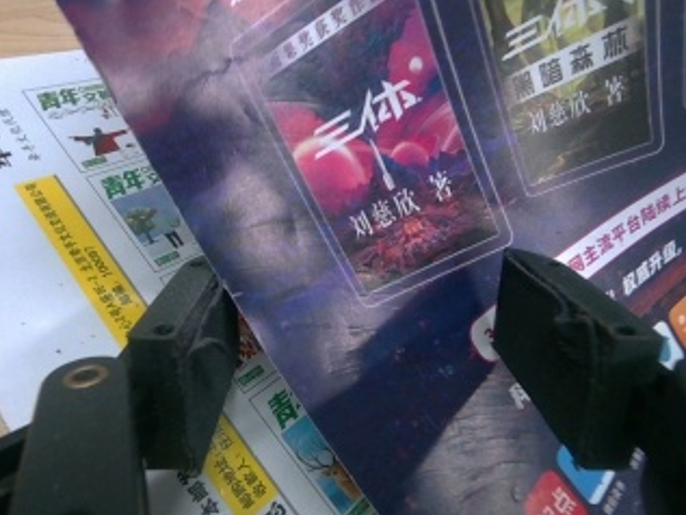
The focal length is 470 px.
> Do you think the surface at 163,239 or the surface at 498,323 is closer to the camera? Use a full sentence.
From the camera's viewpoint, the closer of the surface at 163,239 and the surface at 498,323 is the surface at 498,323.
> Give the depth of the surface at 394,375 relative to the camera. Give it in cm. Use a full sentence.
From where the picture was taken, the surface at 394,375 is about 9.4 centimetres away.
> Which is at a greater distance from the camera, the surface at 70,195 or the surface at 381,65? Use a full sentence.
Between the surface at 70,195 and the surface at 381,65, the one lying at greater depth is the surface at 70,195.
